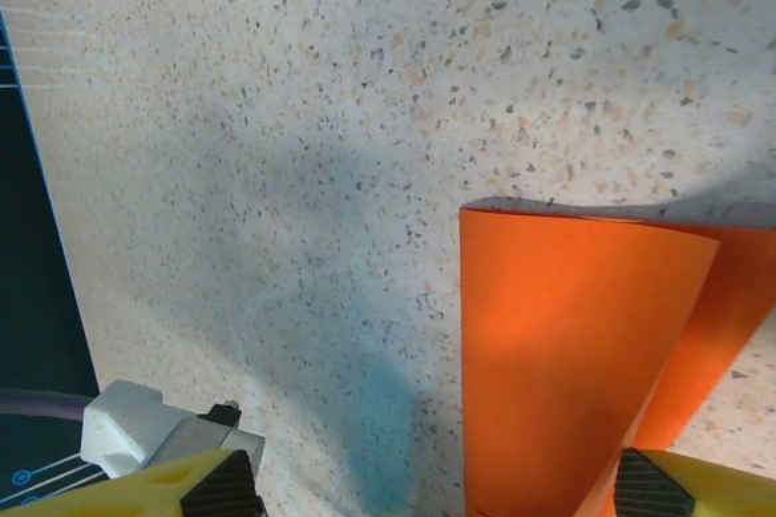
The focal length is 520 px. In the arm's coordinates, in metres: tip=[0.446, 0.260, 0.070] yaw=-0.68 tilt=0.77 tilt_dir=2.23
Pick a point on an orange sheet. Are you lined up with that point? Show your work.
Orange sheet: pixel (603, 326)
Where the gripper would land, going straight down: (581, 372)
Error right in the image ≈ 0.005 m
Error up in the image ≈ 0.014 m
Image right, in the arm's axes = (cos(yaw), sin(yaw)) = (cos(-0.68), sin(-0.68)) = (0.778, -0.629)
Image up, in the arm's axes = (-sin(yaw), cos(yaw)) = (0.629, 0.778)
Move = error right × image right + error up × image up = 0.005 × (0.778, -0.629) + 0.014 × (0.629, 0.778) = (0.013, 0.008) m
Target = tip + move = (0.446, 0.260) + (0.013, 0.008) = (0.459, 0.268) m
Length of the move = √(0.013² + 0.008²) = 0.015 m
Lined up (within 0.02 m)? 0.015 < 0.02, so yes
